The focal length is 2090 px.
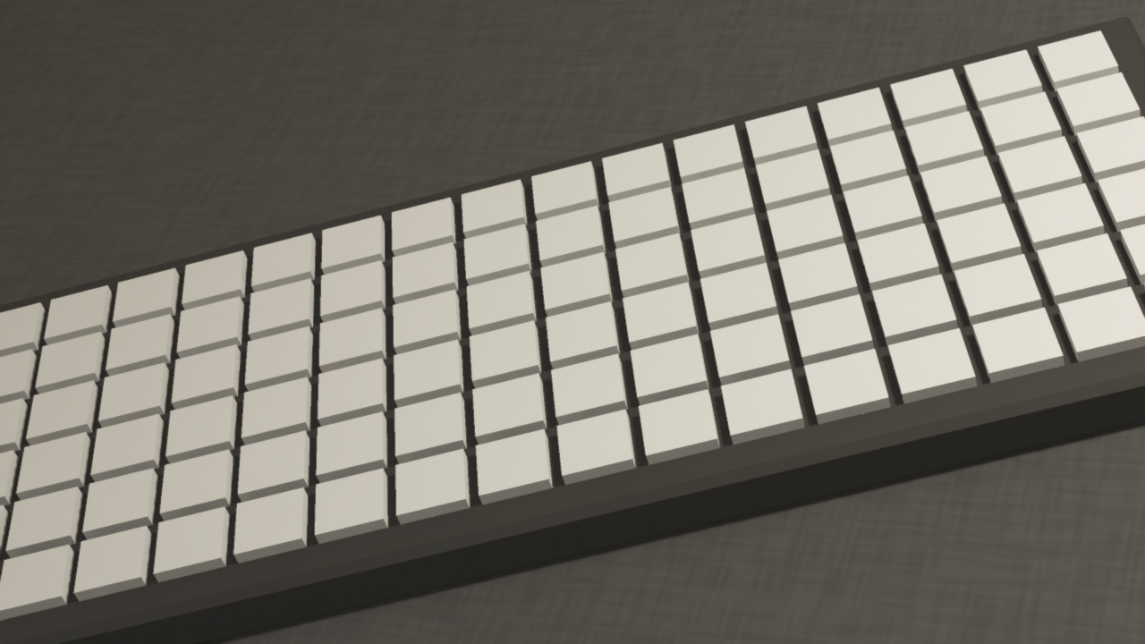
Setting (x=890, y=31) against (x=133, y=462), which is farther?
(x=890, y=31)

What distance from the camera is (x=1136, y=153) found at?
1.607 ft

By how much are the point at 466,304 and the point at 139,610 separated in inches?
4.34

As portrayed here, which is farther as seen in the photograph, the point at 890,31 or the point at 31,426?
the point at 890,31

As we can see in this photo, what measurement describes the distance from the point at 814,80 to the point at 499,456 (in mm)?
163

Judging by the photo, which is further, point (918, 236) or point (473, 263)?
point (473, 263)

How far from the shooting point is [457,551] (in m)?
0.459

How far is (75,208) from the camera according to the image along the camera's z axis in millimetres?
619

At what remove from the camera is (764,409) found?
459 millimetres

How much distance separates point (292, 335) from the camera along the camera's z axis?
0.520 m

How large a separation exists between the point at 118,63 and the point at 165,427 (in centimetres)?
20.3

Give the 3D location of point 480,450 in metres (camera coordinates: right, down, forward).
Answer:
(-0.021, 0.029, 0.472)

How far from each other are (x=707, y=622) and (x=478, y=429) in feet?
0.240

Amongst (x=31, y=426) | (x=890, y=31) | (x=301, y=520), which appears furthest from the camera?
(x=890, y=31)

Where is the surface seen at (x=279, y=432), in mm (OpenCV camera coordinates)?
(-69, 26, 496)

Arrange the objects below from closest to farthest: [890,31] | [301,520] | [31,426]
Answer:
[301,520] < [31,426] < [890,31]

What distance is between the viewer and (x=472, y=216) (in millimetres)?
538

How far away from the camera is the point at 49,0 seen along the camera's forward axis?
72.0cm

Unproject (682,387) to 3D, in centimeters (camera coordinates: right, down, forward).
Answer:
(2.5, 1.5, 47.1)

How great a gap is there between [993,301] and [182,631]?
7.69 inches

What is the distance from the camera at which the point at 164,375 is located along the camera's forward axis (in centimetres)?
52.3

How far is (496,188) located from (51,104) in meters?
0.195

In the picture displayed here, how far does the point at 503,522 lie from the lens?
45.8 centimetres
